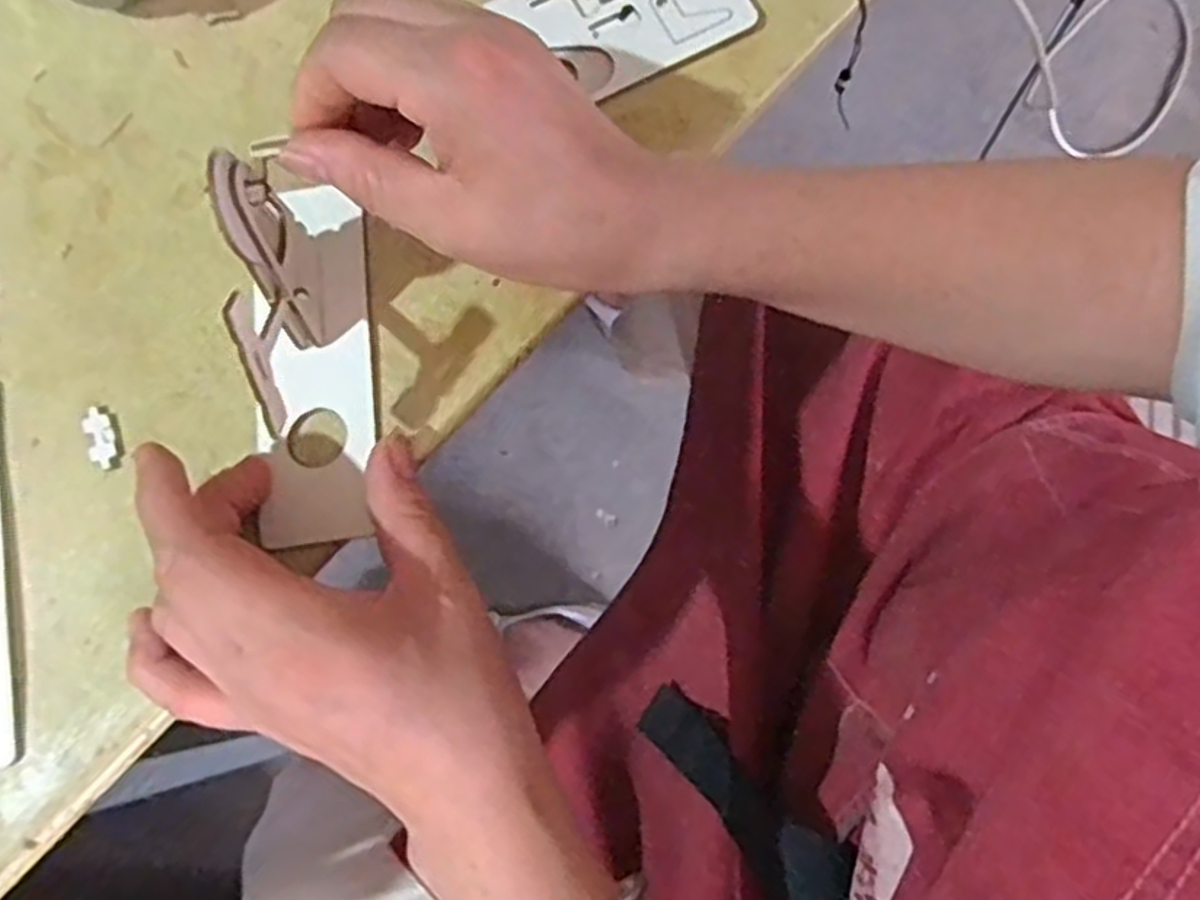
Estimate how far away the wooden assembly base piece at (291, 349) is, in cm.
32.8
